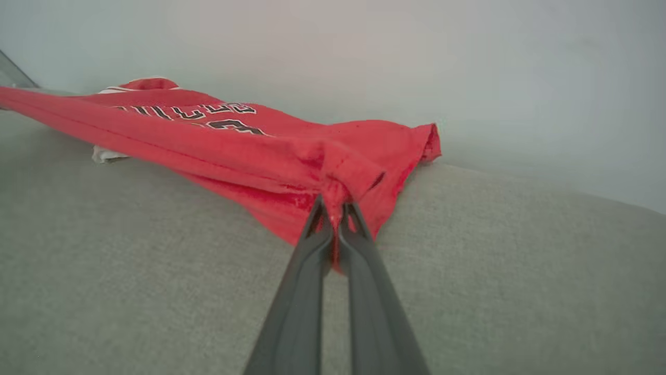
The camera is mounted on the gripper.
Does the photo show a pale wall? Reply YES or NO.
YES.
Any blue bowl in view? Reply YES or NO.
NO.
